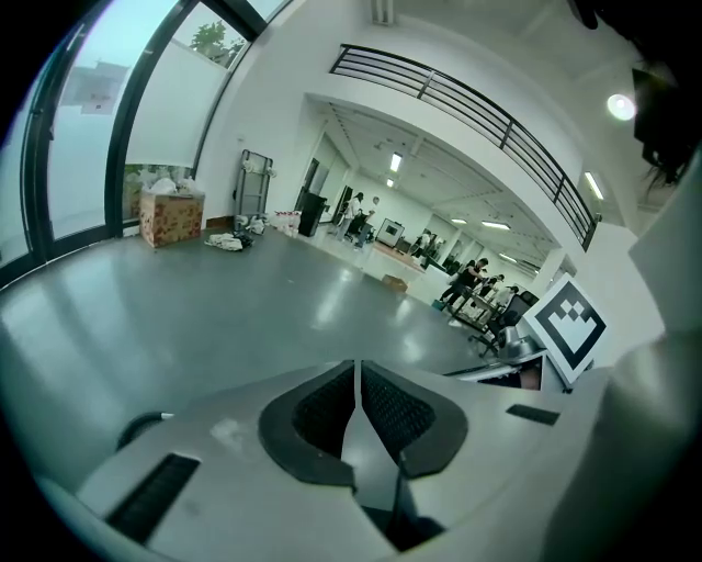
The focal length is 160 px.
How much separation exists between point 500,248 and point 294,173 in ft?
26.483

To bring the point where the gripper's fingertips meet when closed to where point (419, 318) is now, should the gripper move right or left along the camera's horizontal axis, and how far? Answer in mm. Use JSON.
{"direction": "right", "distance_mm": 845}

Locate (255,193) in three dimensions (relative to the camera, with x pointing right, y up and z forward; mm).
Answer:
(-1478, 1282, 2075)

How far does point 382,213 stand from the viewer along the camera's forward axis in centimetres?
649.3

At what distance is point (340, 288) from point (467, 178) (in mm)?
3499

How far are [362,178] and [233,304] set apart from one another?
6.771 meters

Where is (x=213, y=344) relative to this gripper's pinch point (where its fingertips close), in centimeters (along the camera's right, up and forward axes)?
(-78.6, -29.7, 60.6)

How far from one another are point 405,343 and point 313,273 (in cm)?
127.0

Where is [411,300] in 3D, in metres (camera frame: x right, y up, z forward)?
(0.912, -0.319, 2.589)

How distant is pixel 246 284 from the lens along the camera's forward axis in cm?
124.8

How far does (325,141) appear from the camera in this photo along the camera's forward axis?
3.539m

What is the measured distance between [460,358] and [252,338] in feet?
6.753

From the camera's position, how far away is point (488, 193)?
2767mm

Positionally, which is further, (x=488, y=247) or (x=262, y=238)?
(x=488, y=247)

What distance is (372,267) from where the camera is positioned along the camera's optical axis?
3.008m

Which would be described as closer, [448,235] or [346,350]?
[346,350]

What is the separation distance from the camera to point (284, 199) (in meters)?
3.067

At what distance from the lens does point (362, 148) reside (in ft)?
13.653

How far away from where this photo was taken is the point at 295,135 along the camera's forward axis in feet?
7.435

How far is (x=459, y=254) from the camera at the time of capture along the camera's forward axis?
6.752m

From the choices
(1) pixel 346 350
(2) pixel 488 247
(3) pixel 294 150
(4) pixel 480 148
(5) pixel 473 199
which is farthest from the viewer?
(2) pixel 488 247

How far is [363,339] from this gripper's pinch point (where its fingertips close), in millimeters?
1292

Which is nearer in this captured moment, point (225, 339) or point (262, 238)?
point (225, 339)

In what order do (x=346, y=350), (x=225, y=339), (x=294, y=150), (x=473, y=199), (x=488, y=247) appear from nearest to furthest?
(x=225, y=339) < (x=346, y=350) < (x=294, y=150) < (x=473, y=199) < (x=488, y=247)

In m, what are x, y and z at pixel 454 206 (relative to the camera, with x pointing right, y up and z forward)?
(3.454, 2.560, 5.005)

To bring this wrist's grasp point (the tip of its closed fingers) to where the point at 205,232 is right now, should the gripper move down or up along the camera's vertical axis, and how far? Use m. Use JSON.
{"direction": "up", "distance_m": 0.641}

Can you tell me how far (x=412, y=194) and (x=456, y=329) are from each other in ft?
18.320
